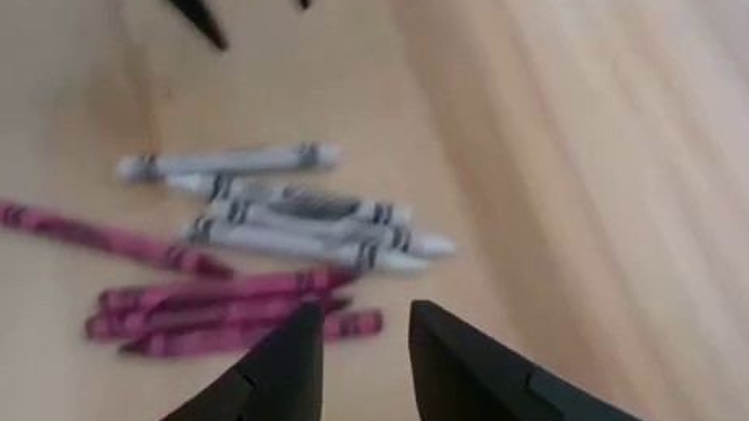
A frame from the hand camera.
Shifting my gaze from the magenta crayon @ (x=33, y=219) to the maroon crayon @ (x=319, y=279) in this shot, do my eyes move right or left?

right

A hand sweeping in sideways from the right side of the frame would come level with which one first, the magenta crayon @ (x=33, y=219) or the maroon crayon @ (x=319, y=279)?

the maroon crayon

